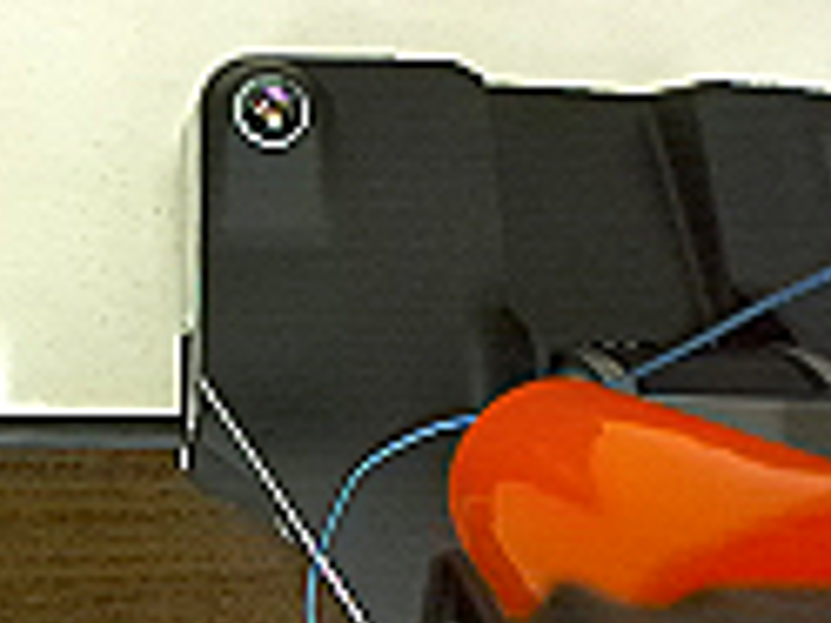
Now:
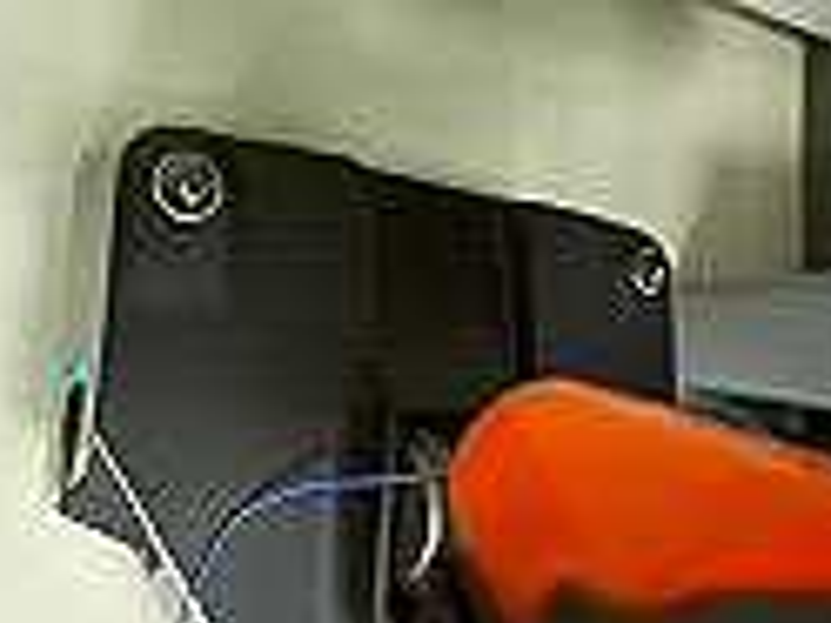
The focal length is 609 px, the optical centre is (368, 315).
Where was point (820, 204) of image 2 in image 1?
out of view
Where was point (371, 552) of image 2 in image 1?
hidden
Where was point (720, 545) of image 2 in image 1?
on the gripper
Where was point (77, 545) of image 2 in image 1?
hidden
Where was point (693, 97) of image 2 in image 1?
out of view
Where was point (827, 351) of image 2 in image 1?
out of view
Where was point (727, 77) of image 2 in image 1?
out of view
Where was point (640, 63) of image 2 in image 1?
out of view
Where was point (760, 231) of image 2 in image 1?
out of view
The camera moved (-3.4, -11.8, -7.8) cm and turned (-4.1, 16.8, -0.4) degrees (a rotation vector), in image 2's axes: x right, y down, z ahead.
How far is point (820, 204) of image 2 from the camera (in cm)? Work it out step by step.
In image 1: out of view, so can't triangulate
Depth ≈ 138.9 cm
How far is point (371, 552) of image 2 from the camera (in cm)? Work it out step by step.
In image 1: hidden, so can't triangulate
Depth ≈ 49.7 cm
